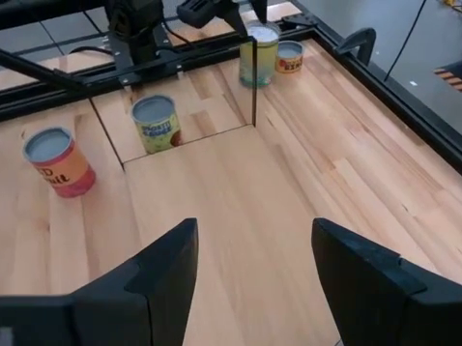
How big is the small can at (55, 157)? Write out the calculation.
Real span: about 10.3 cm
Opposite edges: (39, 131), (79, 195)
Span in the image = sqrt((79 - 39)^2 + (195 - 131)^2) = 75 px
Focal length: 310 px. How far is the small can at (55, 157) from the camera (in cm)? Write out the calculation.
Depth = focal length * real span / span in the image = 310 * 10.3 / 75 = 42.6 cm
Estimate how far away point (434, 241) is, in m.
0.397
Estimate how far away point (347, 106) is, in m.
0.555
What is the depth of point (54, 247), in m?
0.414
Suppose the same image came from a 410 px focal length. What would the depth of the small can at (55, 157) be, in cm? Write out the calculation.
Depth = focal length * real span / span in the image = 410 * 10.3 / 75 = 56.3 cm
